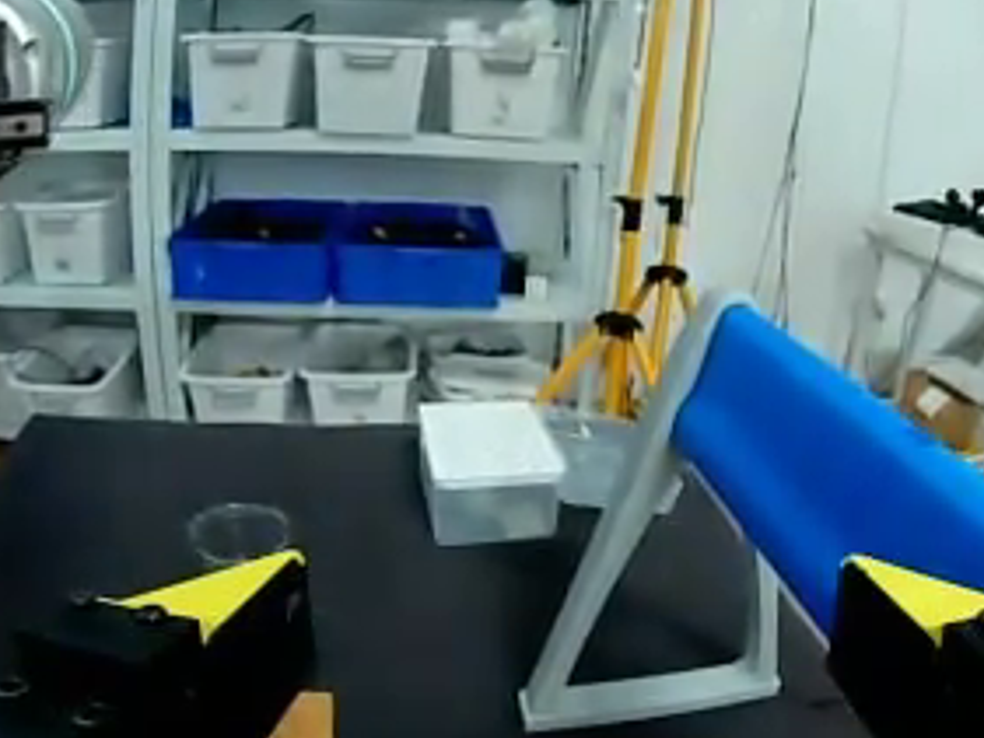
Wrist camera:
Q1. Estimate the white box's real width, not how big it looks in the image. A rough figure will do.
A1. 11 centimeters.

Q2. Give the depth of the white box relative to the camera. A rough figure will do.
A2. 55 centimeters.

